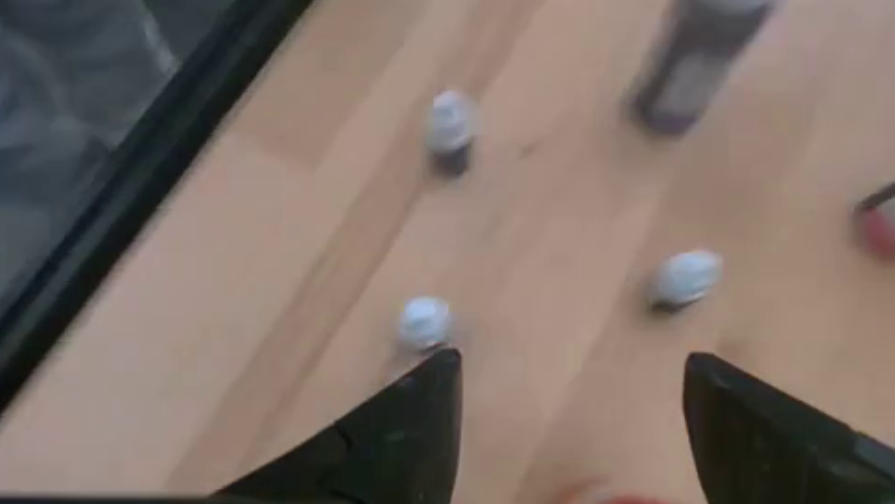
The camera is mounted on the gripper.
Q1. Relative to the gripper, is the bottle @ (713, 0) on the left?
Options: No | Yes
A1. No

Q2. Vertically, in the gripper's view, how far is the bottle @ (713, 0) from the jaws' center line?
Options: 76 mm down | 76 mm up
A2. 76 mm up

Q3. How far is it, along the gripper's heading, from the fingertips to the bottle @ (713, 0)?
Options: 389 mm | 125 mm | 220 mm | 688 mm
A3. 125 mm

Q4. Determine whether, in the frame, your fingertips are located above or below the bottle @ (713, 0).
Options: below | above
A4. below

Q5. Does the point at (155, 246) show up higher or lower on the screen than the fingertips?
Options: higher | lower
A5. higher

